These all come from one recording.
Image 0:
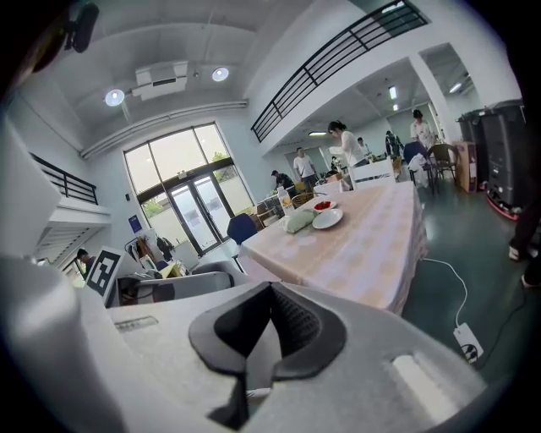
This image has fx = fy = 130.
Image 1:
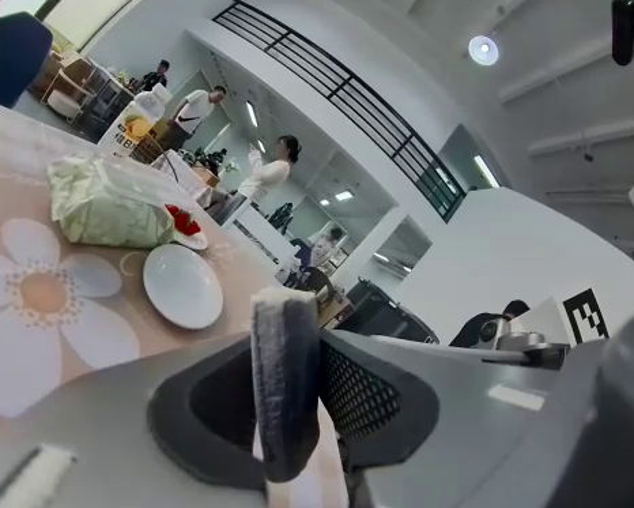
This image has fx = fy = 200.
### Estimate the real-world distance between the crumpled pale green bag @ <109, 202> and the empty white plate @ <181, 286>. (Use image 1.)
0.14 meters

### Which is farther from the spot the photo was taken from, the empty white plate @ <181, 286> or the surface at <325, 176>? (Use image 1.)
the surface at <325, 176>

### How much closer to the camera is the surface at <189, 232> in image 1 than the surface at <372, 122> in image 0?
2.91 meters

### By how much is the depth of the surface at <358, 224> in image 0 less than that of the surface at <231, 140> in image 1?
4.04 meters

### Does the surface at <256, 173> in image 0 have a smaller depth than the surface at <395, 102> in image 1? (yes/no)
no

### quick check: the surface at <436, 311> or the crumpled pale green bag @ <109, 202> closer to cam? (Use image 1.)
the crumpled pale green bag @ <109, 202>

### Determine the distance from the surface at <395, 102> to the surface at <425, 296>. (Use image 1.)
3.31 meters

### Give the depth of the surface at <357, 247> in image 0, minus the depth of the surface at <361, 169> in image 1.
-2.92 meters

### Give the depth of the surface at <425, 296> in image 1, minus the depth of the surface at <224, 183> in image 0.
-1.26 meters

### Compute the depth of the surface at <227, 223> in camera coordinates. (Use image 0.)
4.19 meters

